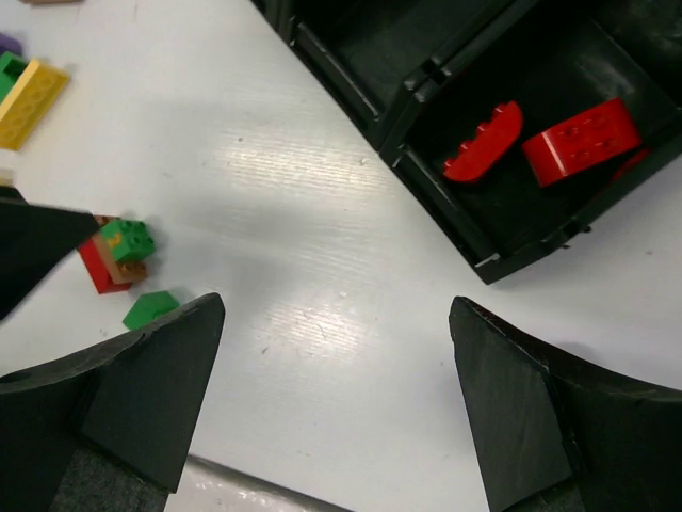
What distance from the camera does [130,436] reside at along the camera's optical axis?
0.294 ft

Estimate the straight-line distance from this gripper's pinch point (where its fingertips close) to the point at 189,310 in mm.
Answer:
50

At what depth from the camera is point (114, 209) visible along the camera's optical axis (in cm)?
38.5

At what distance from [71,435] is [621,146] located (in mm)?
288

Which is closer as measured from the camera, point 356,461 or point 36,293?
point 356,461

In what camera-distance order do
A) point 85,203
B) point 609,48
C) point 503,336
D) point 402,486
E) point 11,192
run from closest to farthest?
1. point 503,336
2. point 11,192
3. point 609,48
4. point 402,486
5. point 85,203

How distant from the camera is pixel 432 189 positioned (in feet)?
0.916

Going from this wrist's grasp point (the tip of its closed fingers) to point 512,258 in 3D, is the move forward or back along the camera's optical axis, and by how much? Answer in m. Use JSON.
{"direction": "forward", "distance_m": 0.103}

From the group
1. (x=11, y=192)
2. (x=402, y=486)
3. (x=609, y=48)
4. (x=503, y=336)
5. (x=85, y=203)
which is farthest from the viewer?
(x=85, y=203)

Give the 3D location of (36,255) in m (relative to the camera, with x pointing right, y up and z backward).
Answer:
(-0.152, -0.001, -0.201)

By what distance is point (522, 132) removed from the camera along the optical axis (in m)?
0.299

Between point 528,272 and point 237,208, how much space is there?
237 millimetres

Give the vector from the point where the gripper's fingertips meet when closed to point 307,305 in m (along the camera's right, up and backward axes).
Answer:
(-0.029, -0.024, -0.193)

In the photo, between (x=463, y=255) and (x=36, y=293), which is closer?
(x=463, y=255)

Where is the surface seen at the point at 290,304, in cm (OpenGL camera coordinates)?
(-4.9, -4.2, -34.6)

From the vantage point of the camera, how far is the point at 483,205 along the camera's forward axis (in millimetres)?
308

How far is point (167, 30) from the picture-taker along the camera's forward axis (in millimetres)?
368

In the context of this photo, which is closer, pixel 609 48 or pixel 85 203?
pixel 609 48

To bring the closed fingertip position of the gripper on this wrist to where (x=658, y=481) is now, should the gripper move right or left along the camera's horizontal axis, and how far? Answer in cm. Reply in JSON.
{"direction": "right", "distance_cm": 4.5}

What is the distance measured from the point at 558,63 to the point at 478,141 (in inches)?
3.44

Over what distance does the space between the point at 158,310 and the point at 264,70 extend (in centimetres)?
21.8

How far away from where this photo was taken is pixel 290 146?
1.125 feet

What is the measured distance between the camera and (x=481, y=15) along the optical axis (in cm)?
23.1

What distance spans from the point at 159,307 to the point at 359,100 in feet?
0.755

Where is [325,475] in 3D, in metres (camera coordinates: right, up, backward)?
(-0.020, -0.182, -0.342)

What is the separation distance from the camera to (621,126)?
246mm

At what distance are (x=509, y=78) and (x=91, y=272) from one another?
0.369 metres
